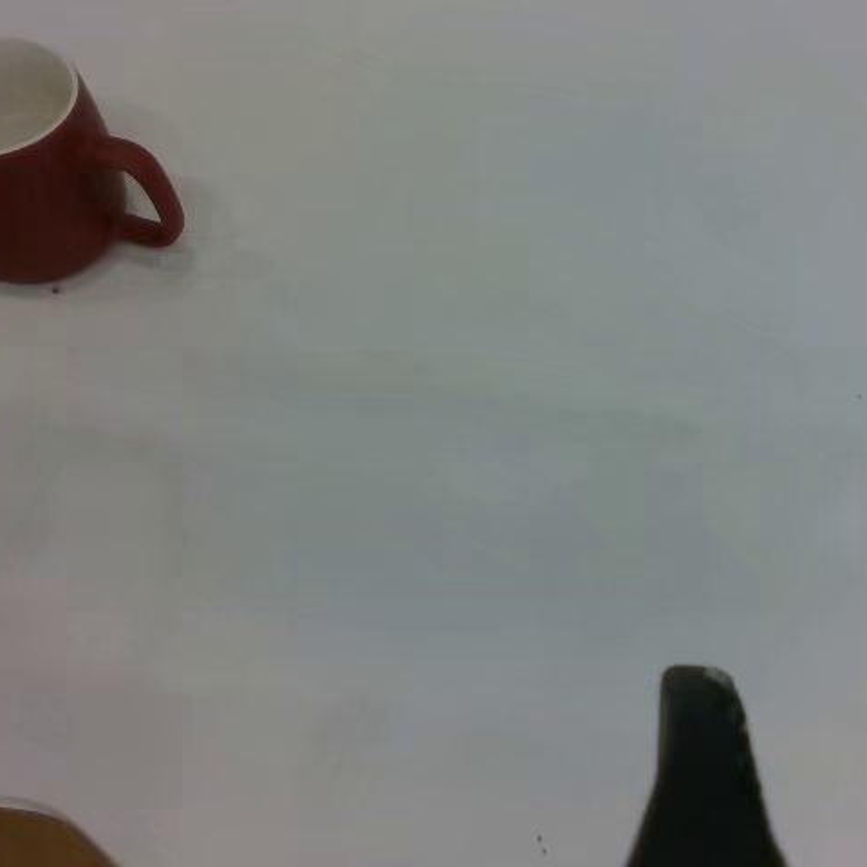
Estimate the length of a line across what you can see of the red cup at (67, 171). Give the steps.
True span ≈ 10.6 cm
Opposite edges: (67, 60), (67, 275)
Span in pixels = 275 − 60 = 215 px
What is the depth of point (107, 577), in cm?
48.6
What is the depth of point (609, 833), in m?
0.452
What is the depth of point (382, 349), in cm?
55.6
